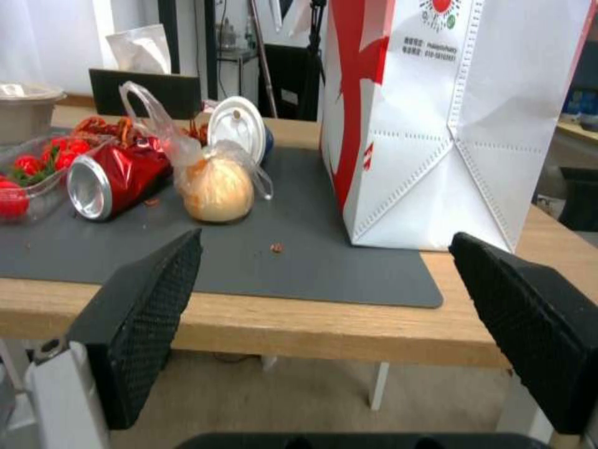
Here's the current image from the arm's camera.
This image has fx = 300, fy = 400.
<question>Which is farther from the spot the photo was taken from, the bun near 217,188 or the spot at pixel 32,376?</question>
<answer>the bun near 217,188</answer>
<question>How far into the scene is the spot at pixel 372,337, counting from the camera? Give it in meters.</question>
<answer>0.238 m</answer>
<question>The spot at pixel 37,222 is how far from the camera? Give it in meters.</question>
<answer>0.329 m</answer>
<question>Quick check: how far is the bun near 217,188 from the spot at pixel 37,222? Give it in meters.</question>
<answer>0.197 m</answer>
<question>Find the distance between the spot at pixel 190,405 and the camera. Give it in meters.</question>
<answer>1.083 m</answer>
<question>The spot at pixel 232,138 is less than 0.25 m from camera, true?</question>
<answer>nope</answer>
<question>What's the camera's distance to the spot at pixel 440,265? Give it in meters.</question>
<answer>0.327 m</answer>
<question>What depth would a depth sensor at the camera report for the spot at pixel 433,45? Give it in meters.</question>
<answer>0.281 m</answer>
